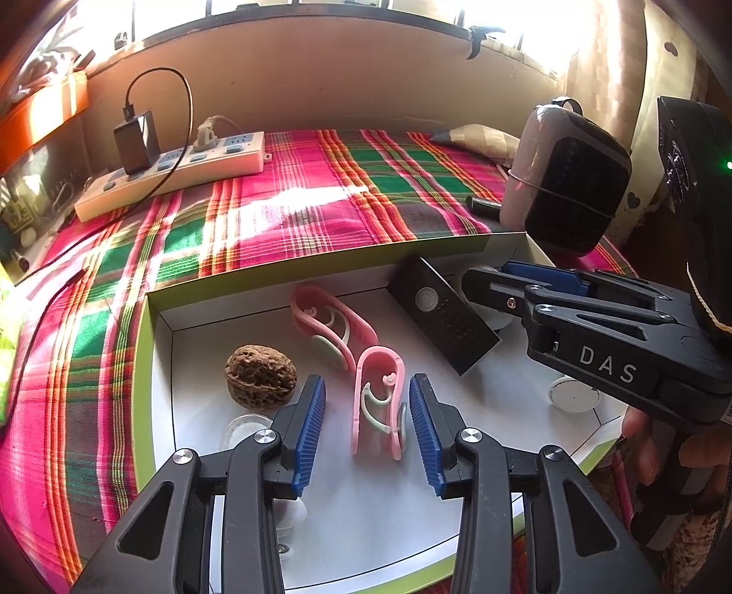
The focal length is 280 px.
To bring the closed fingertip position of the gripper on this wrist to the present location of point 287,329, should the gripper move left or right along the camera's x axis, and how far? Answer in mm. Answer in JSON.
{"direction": "left", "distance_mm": 41}

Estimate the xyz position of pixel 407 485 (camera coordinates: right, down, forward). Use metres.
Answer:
(0.018, 0.077, 0.107)

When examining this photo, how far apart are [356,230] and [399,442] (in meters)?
0.151

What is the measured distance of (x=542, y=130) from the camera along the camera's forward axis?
146 mm

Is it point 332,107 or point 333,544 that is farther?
point 332,107

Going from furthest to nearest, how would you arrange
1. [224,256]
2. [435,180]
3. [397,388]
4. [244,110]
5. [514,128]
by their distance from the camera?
[514,128] > [244,110] > [435,180] > [224,256] > [397,388]

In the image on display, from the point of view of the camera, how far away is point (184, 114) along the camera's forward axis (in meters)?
0.297

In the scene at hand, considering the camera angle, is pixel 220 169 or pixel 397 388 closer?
pixel 397 388

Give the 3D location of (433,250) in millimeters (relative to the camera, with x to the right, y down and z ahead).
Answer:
(39, -35, 157)

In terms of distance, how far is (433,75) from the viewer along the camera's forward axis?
34.8 centimetres

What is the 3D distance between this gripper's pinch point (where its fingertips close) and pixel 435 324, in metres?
0.046

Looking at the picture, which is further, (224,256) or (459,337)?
(224,256)

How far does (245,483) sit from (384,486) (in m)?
0.070

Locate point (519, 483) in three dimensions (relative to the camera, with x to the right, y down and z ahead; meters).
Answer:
(0.045, 0.050, 0.062)

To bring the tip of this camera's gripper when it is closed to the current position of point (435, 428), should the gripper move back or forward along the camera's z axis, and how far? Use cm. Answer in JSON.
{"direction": "back", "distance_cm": 4.9}

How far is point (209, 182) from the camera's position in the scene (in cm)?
23.7

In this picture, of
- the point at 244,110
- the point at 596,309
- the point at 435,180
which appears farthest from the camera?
the point at 244,110

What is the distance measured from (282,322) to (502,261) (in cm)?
15.8

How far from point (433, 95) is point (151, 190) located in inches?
18.12

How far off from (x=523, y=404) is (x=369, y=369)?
0.090 metres

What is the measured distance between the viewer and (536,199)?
0.590ft

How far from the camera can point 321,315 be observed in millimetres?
137

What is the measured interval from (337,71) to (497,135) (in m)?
0.266

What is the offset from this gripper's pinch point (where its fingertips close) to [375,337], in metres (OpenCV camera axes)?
(0.005, -0.022, 0.004)

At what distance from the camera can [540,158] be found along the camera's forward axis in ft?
0.520

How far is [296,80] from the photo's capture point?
321mm

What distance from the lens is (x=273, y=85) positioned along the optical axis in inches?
12.49
